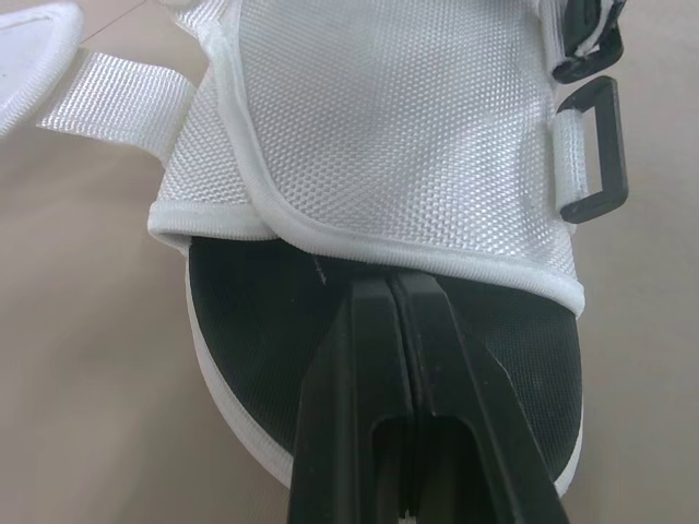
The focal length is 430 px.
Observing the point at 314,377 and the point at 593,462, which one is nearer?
the point at 314,377

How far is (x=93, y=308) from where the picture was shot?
4.83 inches

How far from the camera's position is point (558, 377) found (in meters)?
0.10

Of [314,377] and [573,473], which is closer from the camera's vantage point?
[314,377]

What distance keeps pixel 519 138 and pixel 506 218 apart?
0.087 feet

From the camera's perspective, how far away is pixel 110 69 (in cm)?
11.5

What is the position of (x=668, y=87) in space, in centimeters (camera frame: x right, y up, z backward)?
(14.2, 7.8, -19.0)

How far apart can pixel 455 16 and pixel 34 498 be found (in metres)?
0.16

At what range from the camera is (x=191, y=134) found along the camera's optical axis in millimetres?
114

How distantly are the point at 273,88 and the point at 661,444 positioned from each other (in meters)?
0.13

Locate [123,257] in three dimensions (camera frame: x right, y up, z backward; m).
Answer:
(-0.071, 0.002, -0.135)

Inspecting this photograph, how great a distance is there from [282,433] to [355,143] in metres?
0.07

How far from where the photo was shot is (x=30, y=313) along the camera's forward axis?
0.402ft

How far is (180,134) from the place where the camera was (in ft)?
0.39

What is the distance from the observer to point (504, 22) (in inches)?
4.99

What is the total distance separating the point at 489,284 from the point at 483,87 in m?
0.06

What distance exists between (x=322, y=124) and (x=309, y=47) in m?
0.03

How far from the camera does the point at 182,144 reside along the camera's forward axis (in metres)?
0.11

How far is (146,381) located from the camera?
0.11 metres

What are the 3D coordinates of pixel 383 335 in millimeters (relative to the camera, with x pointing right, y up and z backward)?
(5, -11, -63)
